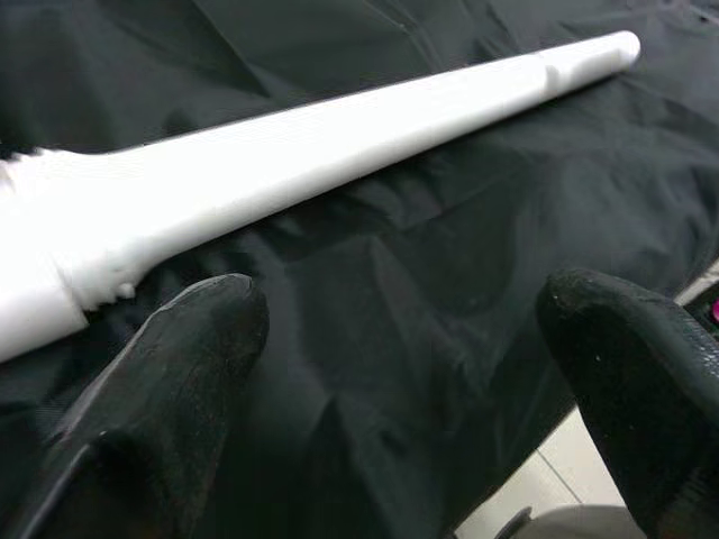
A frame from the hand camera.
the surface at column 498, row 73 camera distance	203 mm
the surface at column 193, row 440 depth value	66 mm
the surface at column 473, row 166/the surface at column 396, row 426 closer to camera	The surface at column 396, row 426
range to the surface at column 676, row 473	61 mm
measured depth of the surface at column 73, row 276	105 mm
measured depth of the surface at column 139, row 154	123 mm
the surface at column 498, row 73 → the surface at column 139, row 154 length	156 mm
